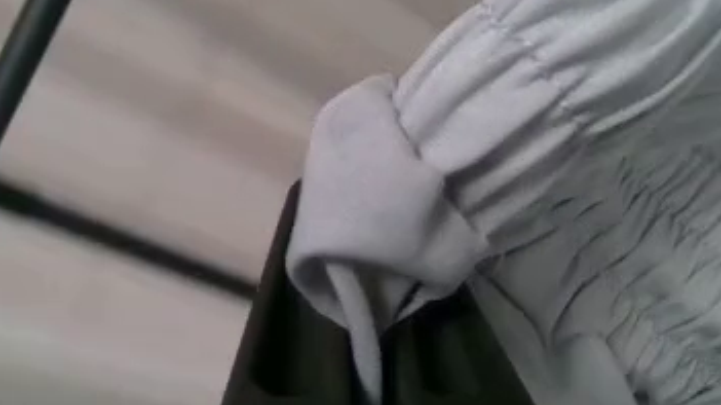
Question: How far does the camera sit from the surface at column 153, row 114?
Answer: The depth is 110 centimeters.

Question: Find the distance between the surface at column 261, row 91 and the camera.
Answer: Its depth is about 117 centimeters.

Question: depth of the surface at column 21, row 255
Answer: That's 104 centimeters.

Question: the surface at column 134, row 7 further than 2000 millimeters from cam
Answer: No.

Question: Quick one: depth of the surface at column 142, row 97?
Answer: About 108 centimeters.

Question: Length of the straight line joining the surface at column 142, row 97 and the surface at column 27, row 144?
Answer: That's roughly 20 centimeters.

